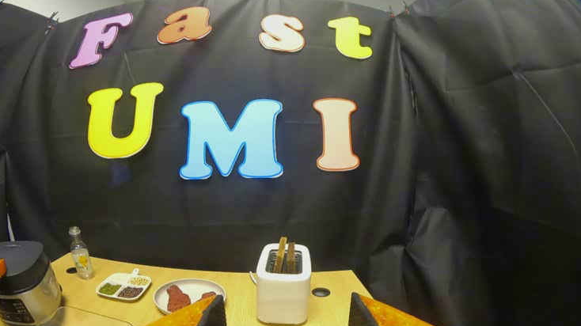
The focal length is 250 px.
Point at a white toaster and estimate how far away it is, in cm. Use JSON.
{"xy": [282, 293], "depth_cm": 51.9}
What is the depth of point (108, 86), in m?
0.71
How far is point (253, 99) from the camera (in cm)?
83.3
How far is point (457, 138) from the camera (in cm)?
66.8
